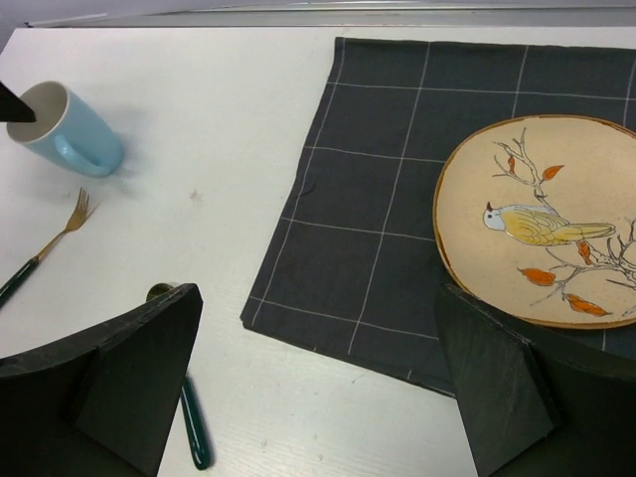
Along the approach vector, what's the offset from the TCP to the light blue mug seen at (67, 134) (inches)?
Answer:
10.8
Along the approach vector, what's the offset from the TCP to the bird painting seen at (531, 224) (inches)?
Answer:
6.0
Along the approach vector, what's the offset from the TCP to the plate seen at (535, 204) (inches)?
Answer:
6.7
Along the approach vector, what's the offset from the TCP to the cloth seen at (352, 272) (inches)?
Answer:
5.4
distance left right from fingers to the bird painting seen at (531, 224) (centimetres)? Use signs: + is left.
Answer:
-19.0
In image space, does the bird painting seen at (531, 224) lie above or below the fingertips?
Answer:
above
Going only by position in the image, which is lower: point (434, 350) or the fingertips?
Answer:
point (434, 350)
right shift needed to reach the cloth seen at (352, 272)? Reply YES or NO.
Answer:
YES
